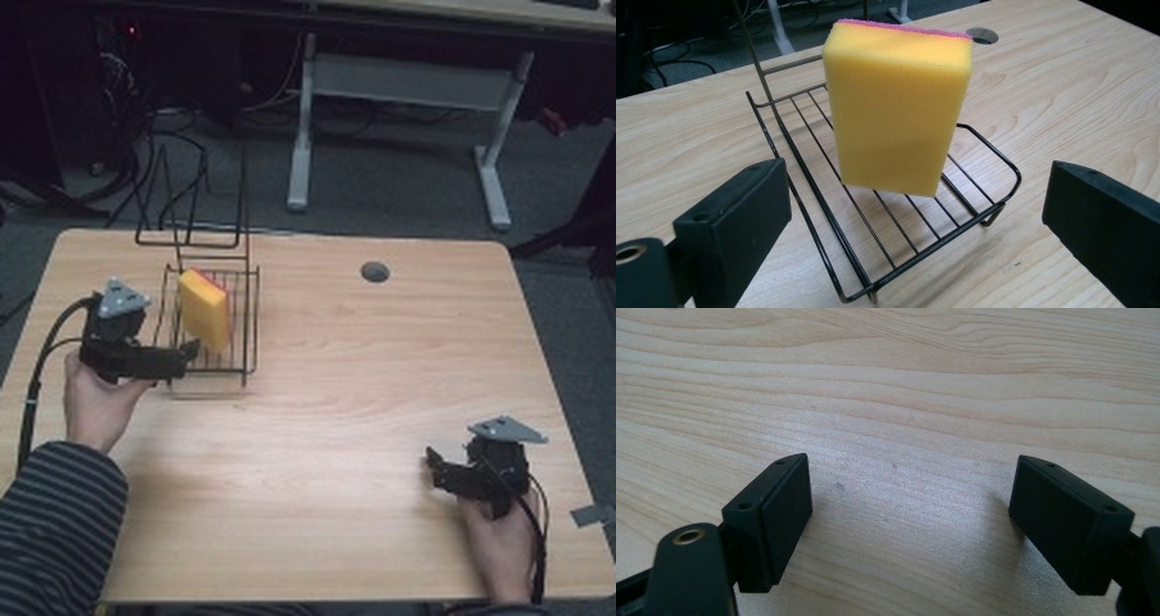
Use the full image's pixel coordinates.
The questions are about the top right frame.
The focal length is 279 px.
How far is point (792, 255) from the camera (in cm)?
20.7
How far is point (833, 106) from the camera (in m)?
0.149
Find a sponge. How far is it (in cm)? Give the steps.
Pixel: (899, 110)
Opposite edges: (829, 100), (958, 117)
Size in the image = sqrt((958 - 829)**2 + (117 - 100)**2) = 130 px
Real size ~ 6.7 cm
Distance = focal length * real size / size in the image = 279 * 6.7 / 130 = 14.4 cm
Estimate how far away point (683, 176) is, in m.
0.246
